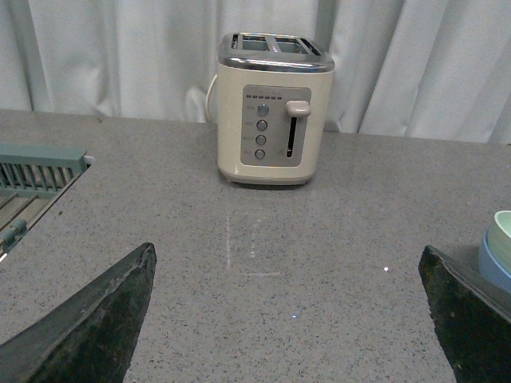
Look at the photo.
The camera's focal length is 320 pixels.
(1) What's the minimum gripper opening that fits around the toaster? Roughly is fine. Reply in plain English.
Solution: Best guess: 14 cm.
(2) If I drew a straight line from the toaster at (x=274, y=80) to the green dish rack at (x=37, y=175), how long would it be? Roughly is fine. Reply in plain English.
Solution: I'd say 46 cm.
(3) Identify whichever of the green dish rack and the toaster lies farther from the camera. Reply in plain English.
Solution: The green dish rack is the more distant one.
